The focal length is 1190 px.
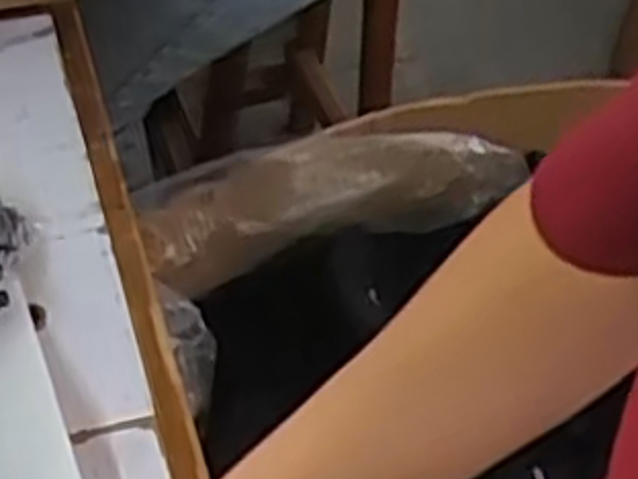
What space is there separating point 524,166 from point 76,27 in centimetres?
48.1

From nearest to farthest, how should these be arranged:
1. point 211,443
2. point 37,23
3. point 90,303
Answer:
1. point 90,303
2. point 37,23
3. point 211,443

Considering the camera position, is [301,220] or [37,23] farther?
[301,220]

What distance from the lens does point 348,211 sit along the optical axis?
99.8 centimetres

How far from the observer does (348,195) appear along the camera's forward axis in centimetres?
98.7

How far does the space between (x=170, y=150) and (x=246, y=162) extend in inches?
24.79

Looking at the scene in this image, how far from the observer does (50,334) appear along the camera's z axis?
0.649 meters

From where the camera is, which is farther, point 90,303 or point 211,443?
point 211,443

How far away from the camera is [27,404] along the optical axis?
622 mm

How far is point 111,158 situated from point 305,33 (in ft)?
2.900

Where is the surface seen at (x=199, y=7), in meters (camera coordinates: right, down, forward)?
(-0.105, -0.203, 1.032)

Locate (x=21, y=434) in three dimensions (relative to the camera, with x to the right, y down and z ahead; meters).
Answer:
(-0.153, 0.100, 0.611)

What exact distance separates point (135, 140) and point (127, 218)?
43.9 cm

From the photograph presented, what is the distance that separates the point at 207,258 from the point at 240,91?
0.666m

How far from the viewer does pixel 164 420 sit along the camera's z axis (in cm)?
62.0

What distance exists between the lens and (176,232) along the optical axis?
90.1 centimetres

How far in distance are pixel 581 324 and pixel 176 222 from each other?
53.2cm

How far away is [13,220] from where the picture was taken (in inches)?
26.46

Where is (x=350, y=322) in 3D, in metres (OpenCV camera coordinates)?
(0.027, 0.071, 1.026)

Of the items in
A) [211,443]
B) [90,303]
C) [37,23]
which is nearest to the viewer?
[90,303]

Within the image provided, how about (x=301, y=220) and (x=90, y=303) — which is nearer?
(x=90, y=303)

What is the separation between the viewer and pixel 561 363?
0.415 meters

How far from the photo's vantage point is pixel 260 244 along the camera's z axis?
949 millimetres
